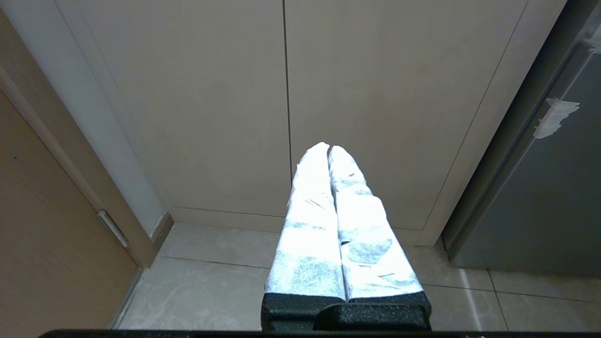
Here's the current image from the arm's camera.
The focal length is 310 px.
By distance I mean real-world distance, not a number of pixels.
[INFO] line length the spot at pixel x=453, y=306 to the spot at pixel x=449, y=266: 148 mm
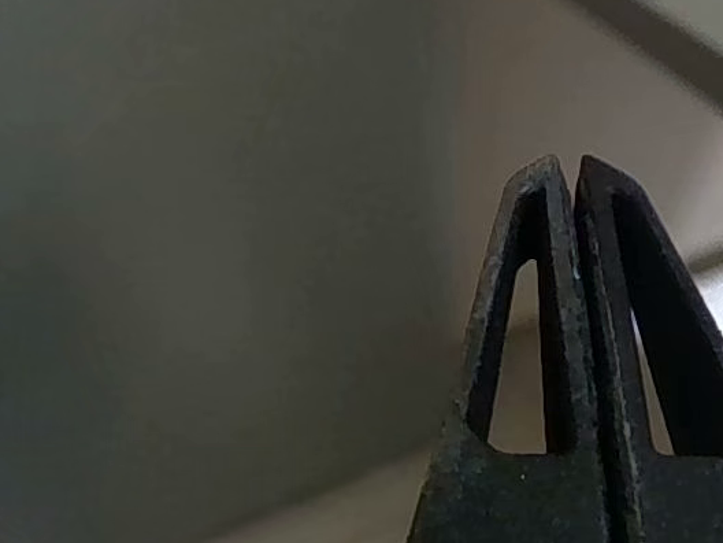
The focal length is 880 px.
[INFO] line length the spot at pixel x=343, y=174 to the spot at pixel x=162, y=454: 398 mm
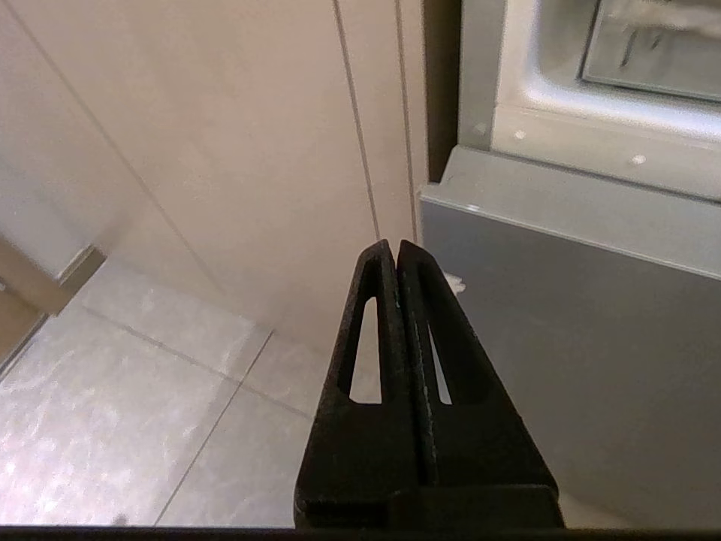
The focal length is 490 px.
[INFO] line length the spot at pixel x=13, y=464 to the spot at pixel x=56, y=404: 157 mm
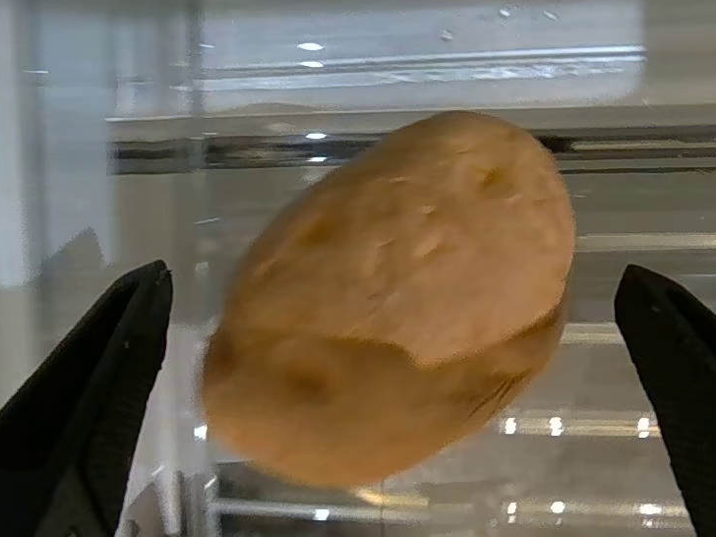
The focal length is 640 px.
[INFO] line length the spot at pixel x=524, y=187 to the spot at pixel x=387, y=334: 37 mm
